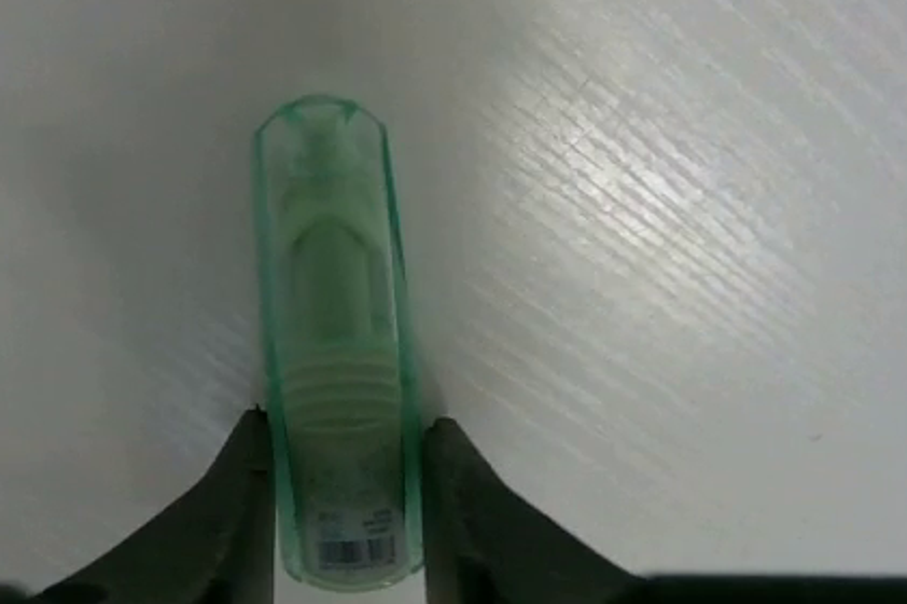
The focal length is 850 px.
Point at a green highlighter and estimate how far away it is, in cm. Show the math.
Position in the image: (337, 324)
Endpoints: (312, 95), (361, 589)
Size in the image = sqrt((361 - 312)**2 + (589 - 95)**2) = 496 px
Real size ~ 7.9 cm
Distance = focal length * real size / size in the image = 850 * 7.9 / 496 = 13.5 cm
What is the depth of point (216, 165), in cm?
13.1
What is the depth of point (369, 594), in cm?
16.3
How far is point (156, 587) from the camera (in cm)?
7.5
